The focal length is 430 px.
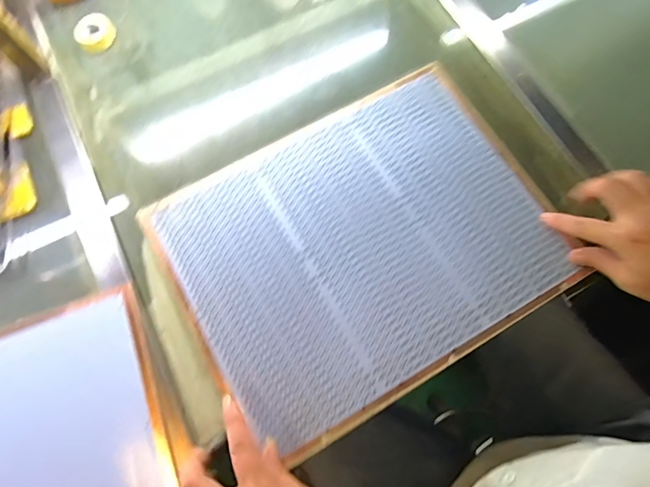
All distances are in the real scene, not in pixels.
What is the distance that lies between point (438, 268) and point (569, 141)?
0.692 feet

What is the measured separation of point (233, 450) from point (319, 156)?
302 mm

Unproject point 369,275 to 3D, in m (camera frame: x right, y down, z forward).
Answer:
(0.046, 0.032, 0.424)

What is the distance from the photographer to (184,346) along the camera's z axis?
16.78 inches

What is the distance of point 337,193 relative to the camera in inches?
18.17

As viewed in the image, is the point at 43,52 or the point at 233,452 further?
the point at 43,52

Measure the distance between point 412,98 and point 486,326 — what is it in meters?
0.267

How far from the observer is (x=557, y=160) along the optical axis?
455 millimetres

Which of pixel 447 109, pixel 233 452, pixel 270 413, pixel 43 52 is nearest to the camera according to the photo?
pixel 233 452

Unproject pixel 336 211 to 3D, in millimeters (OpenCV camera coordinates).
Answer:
(14, -33, 453)

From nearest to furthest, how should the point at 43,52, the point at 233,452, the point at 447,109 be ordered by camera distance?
the point at 233,452 → the point at 447,109 → the point at 43,52

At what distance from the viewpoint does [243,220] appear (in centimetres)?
45.9

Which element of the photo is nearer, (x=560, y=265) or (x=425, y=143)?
(x=560, y=265)

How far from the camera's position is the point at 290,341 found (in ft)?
1.344

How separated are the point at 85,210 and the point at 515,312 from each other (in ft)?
1.496

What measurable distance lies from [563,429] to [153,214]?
575 mm

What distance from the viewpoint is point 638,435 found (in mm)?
425

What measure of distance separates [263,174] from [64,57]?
0.966 ft

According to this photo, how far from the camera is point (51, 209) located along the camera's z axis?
1.605ft

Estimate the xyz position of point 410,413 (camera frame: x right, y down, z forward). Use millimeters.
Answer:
(116, 229, 556)

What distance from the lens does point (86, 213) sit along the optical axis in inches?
18.77

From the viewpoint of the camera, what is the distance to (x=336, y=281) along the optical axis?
1.398 ft
